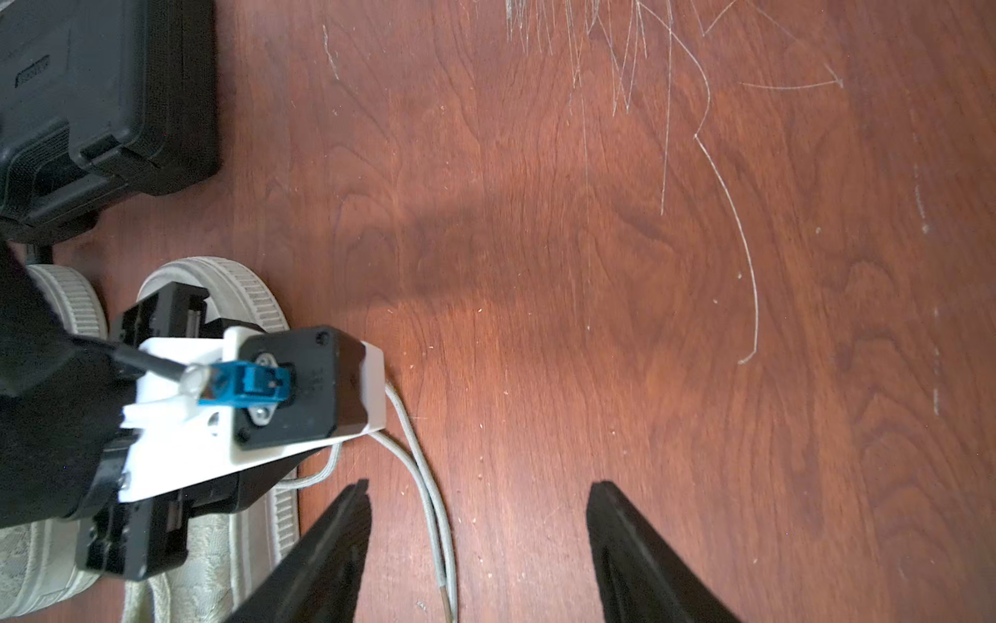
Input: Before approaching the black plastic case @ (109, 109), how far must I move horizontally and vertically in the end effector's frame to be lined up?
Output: 0.258 m left; 0.094 m up
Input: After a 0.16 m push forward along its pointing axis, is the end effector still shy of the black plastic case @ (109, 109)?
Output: Yes
